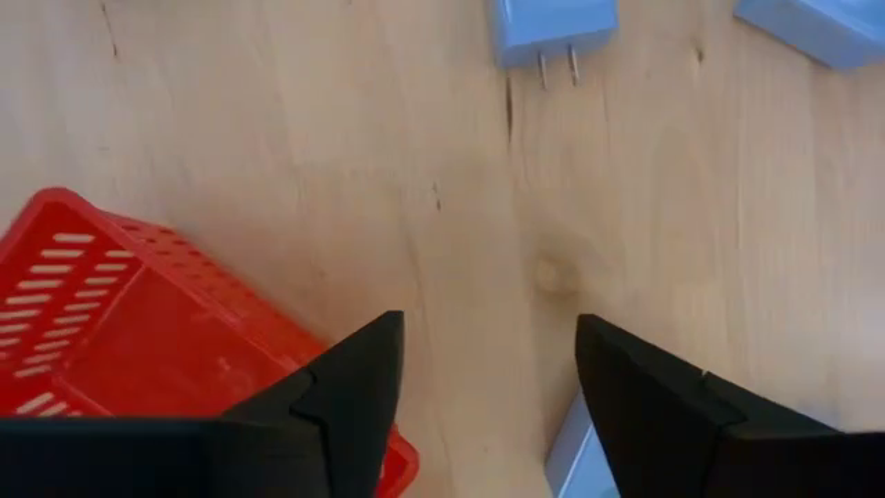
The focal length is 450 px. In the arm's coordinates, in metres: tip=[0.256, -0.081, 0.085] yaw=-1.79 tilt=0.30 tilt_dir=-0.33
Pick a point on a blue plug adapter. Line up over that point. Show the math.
Blue plug adapter: at (545, 28)
Where the gripper would land: (462, 284)
Offset right in the image ≈ 0.030 m
Offset up in the image ≈ 0.101 m
Image right, in the arm's axes = (cos(yaw), sin(yaw)) = (cos(-1.79), sin(-1.79)) = (-0.217, -0.976)
Image up, in the arm's axes = (-sin(yaw), cos(yaw)) = (0.976, -0.217)
Move = offset right · image right + offset up · image up = 0.030 · (-0.217, -0.976) + 0.101 · (0.976, -0.217) = (0.092, -0.051) m
Goal = tip + move = (0.256, -0.081) + (0.092, -0.051) = (0.348, -0.132) m
Length of the move = √(0.092² + (-0.051)²) = 0.105 m
Lined up already (within 0.02 m)? 0.105 ≥ 0.02, so no
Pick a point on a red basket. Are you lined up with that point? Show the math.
Red basket: at (140, 336)
Where the gripper would land: (462, 284)
Offset right in the image ≈ -0.147 m
Offset up in the image ≈ -0.022 m
Image right, in the arm's axes = (cos(yaw), sin(yaw)) = (cos(-1.79), sin(-1.79)) = (-0.217, -0.976)
Image up, in the arm's axes = (-sin(yaw), cos(yaw)) = (0.976, -0.217)
Move = offset right · image right + offset up · image up = -0.147 · (-0.217, -0.976) + (-0.022) · (0.976, -0.217) = (0.010, 0.148) m
Goal = tip + move = (0.256, -0.081) + (0.010, 0.148) = (0.266, 0.067) m
Length of the move = √(0.010² + 0.148²) = 0.148 m
Lined up (within 0.02 m)? 0.148 ≥ 0.02, so no
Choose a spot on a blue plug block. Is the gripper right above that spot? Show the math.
Blue plug block: at (834, 28)
Where the gripper would land: (462, 284)
Offset right in the image ≈ 0.149 m
Offset up in the image ≈ 0.105 m
Image right, in the arm's axes = (cos(yaw), sin(yaw)) = (cos(-1.79), sin(-1.79)) = (-0.217, -0.976)
Image up, in the arm's axes = (-sin(yaw), cos(yaw)) = (0.976, -0.217)
Move = offset right · image right + offset up · image up = 0.149 · (-0.217, -0.976) + 0.105 · (0.976, -0.217) = (0.070, -0.168) m
Goal = tip + move = (0.256, -0.081) + (0.070, -0.168) = (0.326, -0.249) m
Length of the move = √(0.070² + (-0.168)²) = 0.182 m
Lined up (within 0.02 m)? 0.182 ≥ 0.02, so no
